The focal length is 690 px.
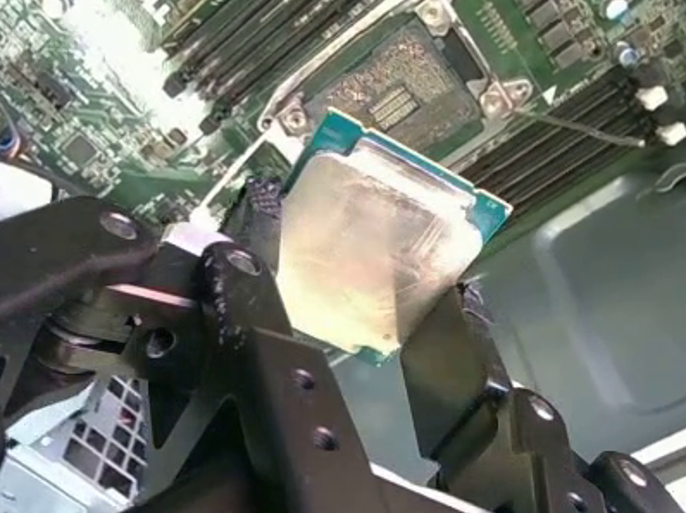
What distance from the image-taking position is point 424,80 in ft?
0.960

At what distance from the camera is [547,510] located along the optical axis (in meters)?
0.088

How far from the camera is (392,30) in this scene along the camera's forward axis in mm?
283

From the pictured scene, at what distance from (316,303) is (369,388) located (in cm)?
19.4

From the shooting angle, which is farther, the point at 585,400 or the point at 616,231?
the point at 616,231

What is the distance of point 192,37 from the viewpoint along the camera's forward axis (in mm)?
279

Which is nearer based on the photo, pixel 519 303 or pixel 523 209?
pixel 519 303

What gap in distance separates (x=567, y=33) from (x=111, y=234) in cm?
23.9

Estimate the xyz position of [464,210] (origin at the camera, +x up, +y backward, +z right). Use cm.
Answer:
(0.9, -14.5, 2.5)

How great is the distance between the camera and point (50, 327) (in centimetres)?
9.6

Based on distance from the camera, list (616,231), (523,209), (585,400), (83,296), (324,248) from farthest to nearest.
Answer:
(523,209) → (616,231) → (585,400) → (324,248) → (83,296)

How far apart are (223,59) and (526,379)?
178 mm

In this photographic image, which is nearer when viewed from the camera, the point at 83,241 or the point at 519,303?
the point at 83,241

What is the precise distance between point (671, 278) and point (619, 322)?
0.026 metres

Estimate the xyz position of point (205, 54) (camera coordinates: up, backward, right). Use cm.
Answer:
(8.2, -28.3, -5.6)

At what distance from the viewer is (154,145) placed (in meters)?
0.307

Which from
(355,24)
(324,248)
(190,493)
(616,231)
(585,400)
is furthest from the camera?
(616,231)

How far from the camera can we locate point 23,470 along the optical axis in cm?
29.9

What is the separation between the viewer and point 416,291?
0.497ft

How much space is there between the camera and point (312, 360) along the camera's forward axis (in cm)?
9.0

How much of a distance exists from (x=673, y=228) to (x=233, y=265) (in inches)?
9.06

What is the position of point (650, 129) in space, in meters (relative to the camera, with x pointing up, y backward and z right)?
(0.054, -0.304, 0.132)

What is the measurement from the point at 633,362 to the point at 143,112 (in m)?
0.222
